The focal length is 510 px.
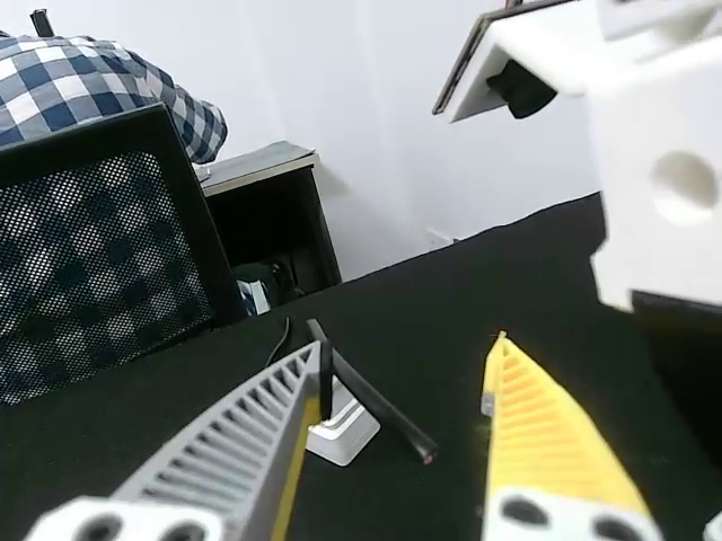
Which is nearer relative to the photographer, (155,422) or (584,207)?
(155,422)

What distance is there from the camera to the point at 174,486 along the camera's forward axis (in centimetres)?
8.4

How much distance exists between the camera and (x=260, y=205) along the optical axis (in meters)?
1.512

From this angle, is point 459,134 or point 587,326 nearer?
point 587,326

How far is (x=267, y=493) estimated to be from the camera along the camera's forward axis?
0.086 m

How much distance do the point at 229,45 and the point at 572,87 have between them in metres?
1.573

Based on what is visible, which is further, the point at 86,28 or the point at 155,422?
the point at 86,28

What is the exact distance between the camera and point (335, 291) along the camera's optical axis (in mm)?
405

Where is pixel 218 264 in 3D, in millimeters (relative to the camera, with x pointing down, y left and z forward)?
(-1, 144, 569)

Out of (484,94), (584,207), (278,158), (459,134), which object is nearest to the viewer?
(484,94)

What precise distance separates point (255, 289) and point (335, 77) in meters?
0.931

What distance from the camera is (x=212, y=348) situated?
0.369 m

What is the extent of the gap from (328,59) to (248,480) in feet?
5.178

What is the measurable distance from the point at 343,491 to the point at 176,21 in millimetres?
1551

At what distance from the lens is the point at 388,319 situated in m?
0.345

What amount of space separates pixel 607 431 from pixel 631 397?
0.025 meters

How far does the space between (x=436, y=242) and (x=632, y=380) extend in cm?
143.1

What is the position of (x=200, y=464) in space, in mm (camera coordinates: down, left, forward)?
(34, 25, 88)

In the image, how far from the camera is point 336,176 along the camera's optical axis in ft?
5.457

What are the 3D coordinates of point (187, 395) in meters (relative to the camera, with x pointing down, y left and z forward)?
(0.082, 0.101, 0.323)

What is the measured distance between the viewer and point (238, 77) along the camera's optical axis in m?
1.543

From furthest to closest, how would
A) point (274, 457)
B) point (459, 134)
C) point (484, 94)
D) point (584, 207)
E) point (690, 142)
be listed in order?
point (459, 134)
point (584, 207)
point (484, 94)
point (274, 457)
point (690, 142)

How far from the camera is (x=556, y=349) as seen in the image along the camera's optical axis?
0.275m
